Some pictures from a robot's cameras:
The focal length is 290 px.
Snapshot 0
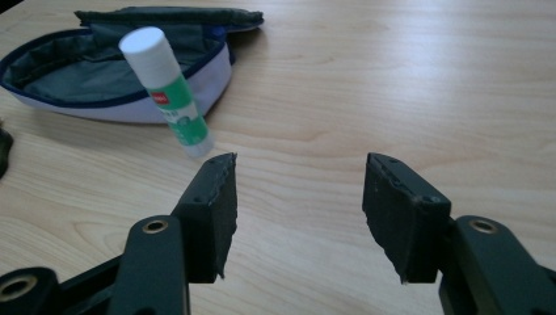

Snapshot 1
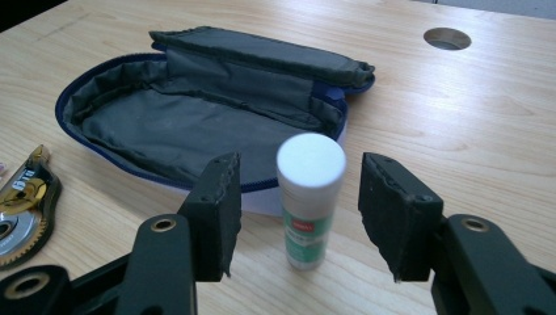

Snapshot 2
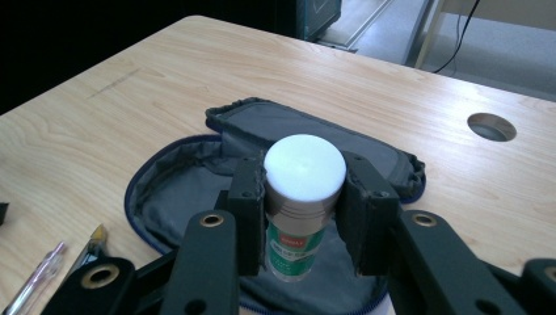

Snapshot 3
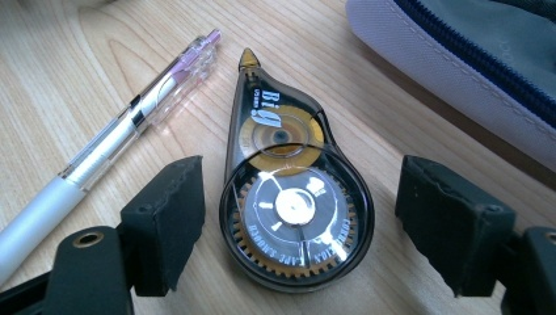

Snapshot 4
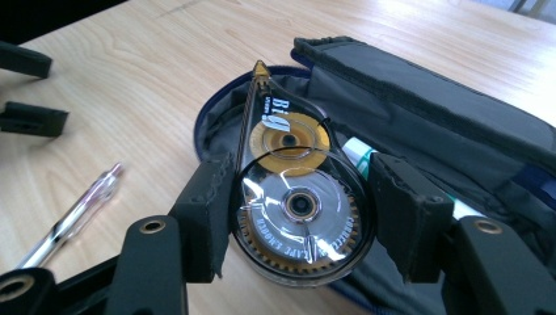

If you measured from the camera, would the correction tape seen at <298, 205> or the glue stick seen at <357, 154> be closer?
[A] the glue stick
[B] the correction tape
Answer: B
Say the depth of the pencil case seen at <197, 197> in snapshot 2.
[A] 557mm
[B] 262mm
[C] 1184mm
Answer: B
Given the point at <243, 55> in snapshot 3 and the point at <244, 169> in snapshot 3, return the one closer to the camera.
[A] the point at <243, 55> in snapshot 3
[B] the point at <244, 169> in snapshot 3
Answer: B
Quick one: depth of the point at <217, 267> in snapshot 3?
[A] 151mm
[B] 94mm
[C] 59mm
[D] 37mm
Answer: B
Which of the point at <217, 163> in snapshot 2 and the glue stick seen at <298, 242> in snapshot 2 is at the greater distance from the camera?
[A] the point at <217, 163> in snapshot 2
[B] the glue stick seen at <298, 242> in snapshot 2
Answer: A
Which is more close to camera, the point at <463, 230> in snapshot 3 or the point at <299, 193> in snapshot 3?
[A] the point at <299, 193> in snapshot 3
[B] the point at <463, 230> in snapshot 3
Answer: B
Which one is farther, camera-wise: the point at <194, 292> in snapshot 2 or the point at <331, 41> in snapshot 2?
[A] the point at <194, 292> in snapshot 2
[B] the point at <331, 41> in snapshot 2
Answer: B
